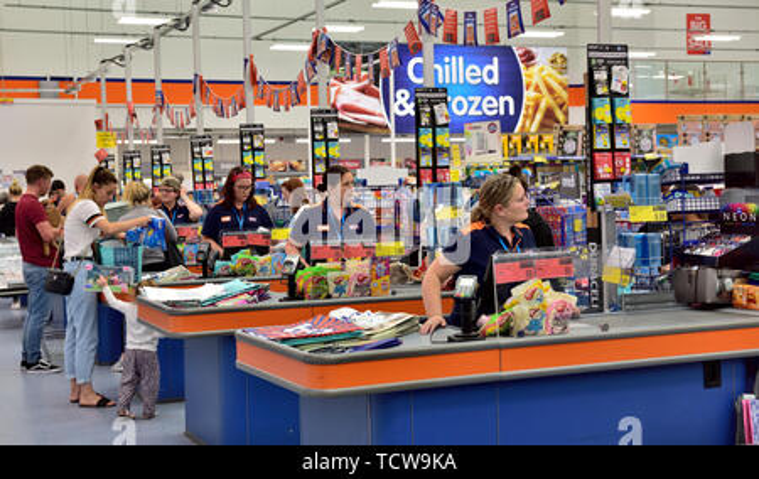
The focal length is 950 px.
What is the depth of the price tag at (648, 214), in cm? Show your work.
Endpoints: (628, 214), (667, 214)
Real span: about 20.2 cm
Apparent span = 667 - 628 = 39 px
Depth = focal length * real span / apparent span = 950 * 20.2 / 39 = 492.1 cm
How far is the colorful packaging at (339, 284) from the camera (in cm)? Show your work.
Endpoints: (338, 271), (338, 298)
Real span: about 15.1 cm
Apparent span = 298 - 271 = 27 px
Depth = focal length * real span / apparent span = 950 * 15.1 / 27 = 531.3 cm
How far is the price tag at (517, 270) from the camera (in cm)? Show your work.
Endpoints: (493, 272), (534, 268)
Real span: about 17.4 cm
Apparent span = sqrt((534 - 493)^2 + (272 - 268)^2) = 41 px
Depth = focal length * real span / apparent span = 950 * 17.4 / 41 = 403.2 cm
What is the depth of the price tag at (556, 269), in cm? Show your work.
Endpoints: (537, 269), (573, 266)
Real span: about 15.7 cm
Apparent span = sqrt((573 - 537)^2 + (269 - 266)^2) = 36 px
Depth = focal length * real span / apparent span = 950 * 15.7 / 36 = 414.3 cm
